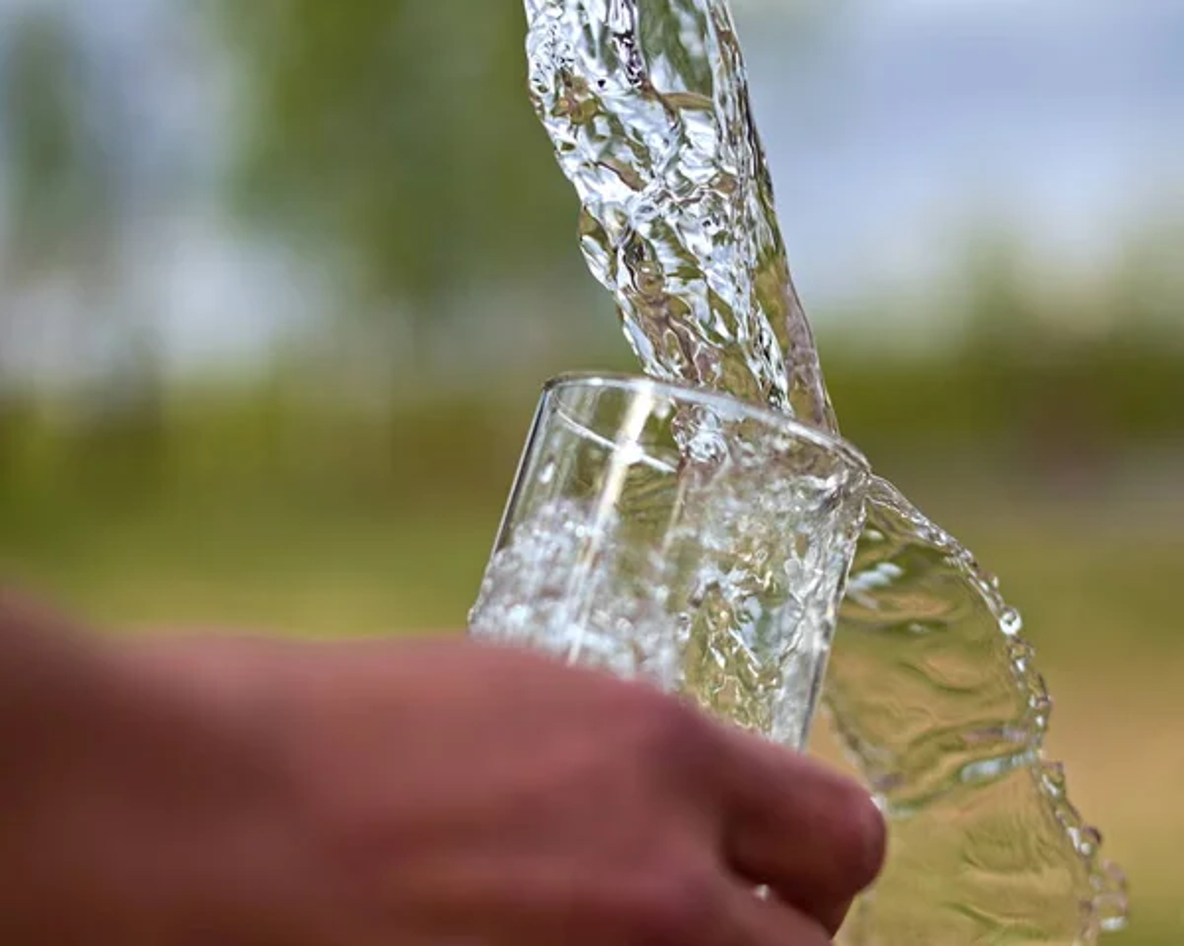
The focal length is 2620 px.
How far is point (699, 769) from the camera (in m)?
0.467
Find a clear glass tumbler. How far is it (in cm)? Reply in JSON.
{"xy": [679, 546], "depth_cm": 54.1}
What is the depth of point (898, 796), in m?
0.701
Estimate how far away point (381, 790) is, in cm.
43.7
